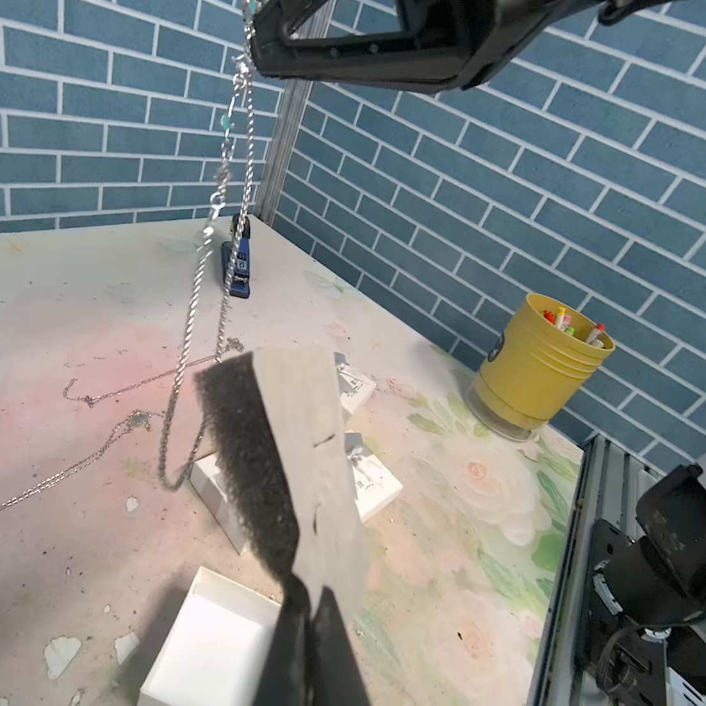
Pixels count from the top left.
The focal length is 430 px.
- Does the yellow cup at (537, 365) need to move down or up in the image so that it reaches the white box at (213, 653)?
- down
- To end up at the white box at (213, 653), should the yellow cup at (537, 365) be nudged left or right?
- left
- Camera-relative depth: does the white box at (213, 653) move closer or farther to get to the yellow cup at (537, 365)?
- farther
